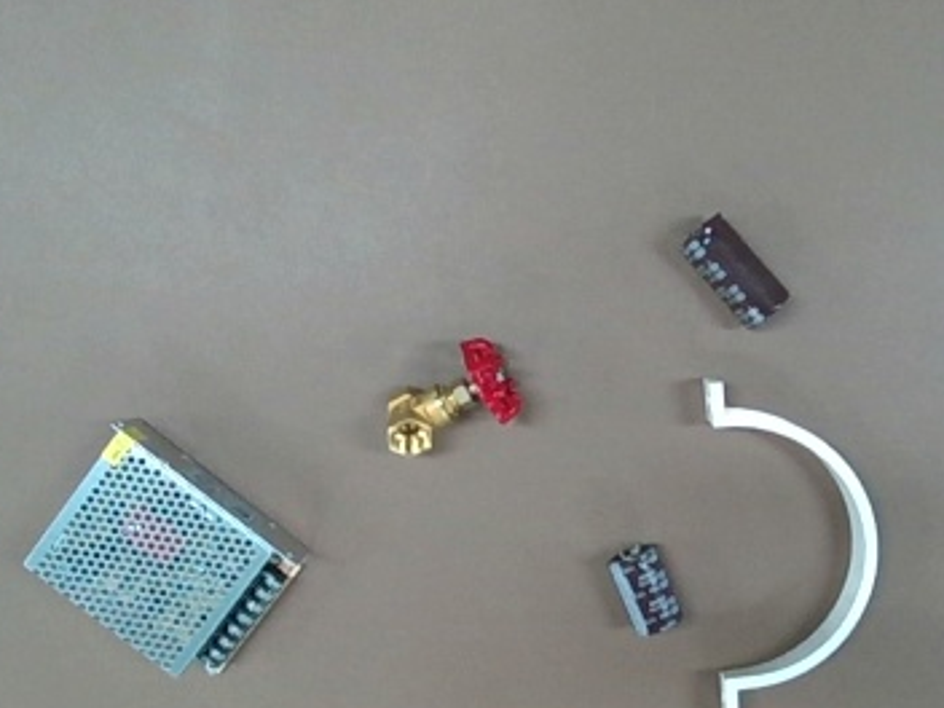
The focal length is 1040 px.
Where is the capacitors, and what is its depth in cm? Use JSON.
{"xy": [647, 591], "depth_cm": 59.2}
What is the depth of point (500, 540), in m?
0.616
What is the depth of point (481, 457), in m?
0.609
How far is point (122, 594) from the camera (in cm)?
59.7
